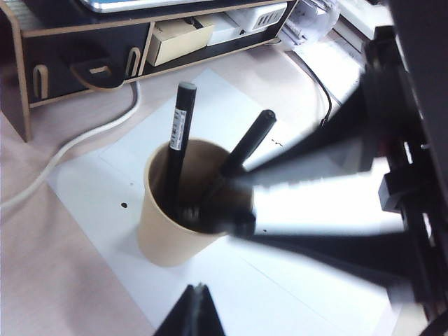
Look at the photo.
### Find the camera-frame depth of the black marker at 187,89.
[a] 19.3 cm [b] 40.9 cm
a

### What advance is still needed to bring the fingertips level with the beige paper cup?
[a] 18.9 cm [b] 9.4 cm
b

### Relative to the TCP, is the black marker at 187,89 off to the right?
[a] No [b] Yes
a

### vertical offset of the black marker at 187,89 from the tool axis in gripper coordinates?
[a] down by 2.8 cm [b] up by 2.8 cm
b

